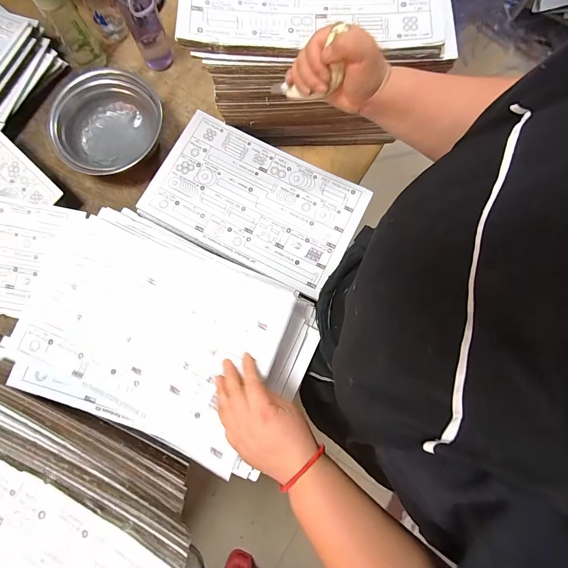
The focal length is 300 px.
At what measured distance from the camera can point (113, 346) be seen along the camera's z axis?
1.453 ft

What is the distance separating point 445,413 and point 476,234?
113 millimetres

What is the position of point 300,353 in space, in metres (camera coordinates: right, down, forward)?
(0.023, 0.107, 0.490)

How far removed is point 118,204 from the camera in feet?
2.24

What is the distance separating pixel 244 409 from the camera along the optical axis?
35.1 centimetres

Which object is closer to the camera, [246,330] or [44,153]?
[246,330]

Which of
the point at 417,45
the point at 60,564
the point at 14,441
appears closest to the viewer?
the point at 60,564

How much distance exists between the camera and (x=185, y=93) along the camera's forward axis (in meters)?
0.72

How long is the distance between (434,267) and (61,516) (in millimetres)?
466

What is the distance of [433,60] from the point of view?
46.1 centimetres

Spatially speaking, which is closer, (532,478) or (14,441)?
(532,478)

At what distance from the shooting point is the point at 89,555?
1.111ft

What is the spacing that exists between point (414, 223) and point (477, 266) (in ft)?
0.22

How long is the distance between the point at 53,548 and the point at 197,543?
1.16 metres

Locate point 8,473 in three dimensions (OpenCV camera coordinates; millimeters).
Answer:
(-322, 219, 348)

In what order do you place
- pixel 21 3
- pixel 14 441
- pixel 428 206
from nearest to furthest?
pixel 428 206 < pixel 14 441 < pixel 21 3

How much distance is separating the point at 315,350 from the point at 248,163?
38.3 centimetres

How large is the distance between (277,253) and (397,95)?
1.034ft

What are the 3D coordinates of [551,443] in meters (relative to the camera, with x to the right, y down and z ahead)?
(0.109, 0.065, 0.138)

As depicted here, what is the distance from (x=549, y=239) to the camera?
0.571 feet

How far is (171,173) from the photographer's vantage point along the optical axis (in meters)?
0.58

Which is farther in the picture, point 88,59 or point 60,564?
point 88,59

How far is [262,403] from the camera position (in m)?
0.35
